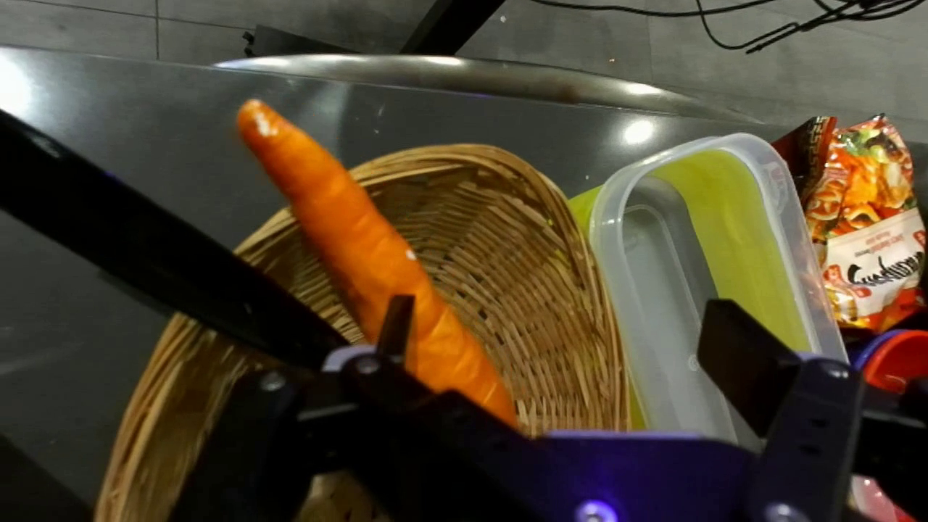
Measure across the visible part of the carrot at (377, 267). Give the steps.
Actual size ≈ 2.6 cm
Edges: (339, 294), (409, 245)
Size in the image = √((409 - 339)² + (294 - 245)²) = 85 px
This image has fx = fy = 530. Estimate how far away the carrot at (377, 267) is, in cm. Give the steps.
Distance = focal length × actual size / size in the image = 530 × 2.6 / 85 = 16.2 cm
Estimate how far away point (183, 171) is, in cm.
21.4
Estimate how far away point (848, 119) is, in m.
1.89
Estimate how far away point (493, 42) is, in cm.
130.7
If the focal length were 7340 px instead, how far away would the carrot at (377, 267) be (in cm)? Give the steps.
Distance = focal length × actual size / size in the image = 7340 × 2.6 / 85 = 224.5 cm
